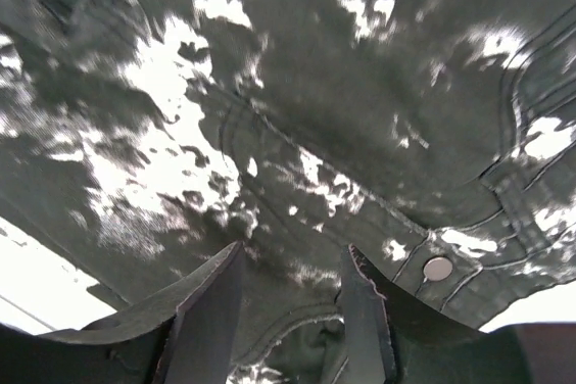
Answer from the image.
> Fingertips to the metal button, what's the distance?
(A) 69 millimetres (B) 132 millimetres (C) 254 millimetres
B
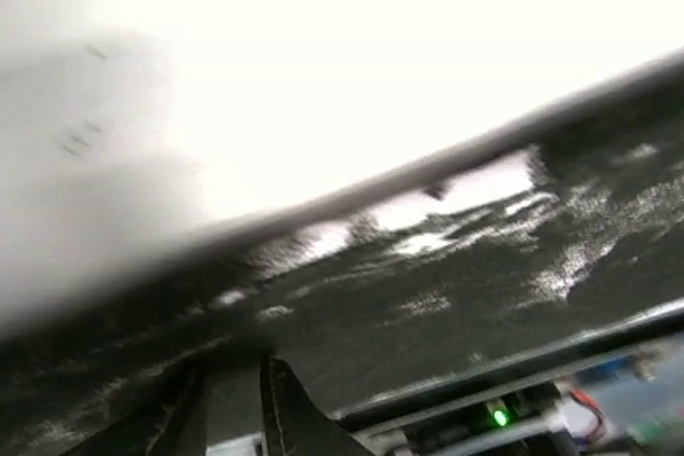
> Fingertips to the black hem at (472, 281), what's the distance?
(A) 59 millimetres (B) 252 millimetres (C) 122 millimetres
A
